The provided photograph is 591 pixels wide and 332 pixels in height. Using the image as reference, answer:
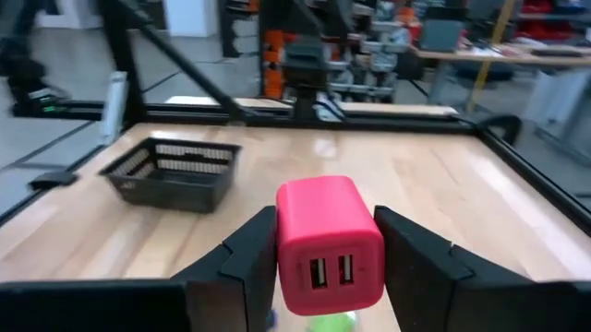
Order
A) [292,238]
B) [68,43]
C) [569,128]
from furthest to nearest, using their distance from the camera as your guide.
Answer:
[68,43] → [569,128] → [292,238]

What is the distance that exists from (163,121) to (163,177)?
0.760 feet

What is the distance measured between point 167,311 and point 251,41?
105.91 inches

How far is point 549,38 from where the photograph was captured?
312.6 centimetres

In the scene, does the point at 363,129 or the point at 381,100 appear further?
the point at 381,100

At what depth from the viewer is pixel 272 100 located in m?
0.75

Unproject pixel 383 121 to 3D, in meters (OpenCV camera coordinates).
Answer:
(0.184, -0.100, 0.633)

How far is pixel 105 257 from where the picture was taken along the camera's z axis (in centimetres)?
31.9

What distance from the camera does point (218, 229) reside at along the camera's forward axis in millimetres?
362

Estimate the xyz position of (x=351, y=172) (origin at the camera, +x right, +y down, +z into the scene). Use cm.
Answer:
(8.7, 0.8, 48.3)

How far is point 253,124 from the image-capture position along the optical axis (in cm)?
62.7

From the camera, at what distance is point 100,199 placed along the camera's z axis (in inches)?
15.90

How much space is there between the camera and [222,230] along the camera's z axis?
361mm

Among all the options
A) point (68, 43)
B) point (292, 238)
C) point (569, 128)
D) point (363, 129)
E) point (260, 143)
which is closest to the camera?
point (292, 238)

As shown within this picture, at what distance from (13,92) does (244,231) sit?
818 mm

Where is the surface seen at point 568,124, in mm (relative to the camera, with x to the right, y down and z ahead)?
(2231, -363, 2430)

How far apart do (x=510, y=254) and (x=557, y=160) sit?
257.1 cm

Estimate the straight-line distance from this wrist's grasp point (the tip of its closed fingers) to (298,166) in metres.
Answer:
0.39

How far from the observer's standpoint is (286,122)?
624 mm

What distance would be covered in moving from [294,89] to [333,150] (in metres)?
0.16

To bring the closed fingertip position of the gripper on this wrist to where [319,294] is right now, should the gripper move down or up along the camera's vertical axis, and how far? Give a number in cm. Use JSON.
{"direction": "down", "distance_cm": 1.9}

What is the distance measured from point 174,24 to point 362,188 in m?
5.39

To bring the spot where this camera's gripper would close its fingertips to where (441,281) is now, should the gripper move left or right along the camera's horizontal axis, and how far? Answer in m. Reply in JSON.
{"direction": "right", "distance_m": 0.020}

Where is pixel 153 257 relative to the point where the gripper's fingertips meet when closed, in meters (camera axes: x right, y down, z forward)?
(-0.166, 0.079, 0.211)

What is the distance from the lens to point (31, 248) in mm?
327

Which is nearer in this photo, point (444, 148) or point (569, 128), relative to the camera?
point (444, 148)

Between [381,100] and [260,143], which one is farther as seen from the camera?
[381,100]
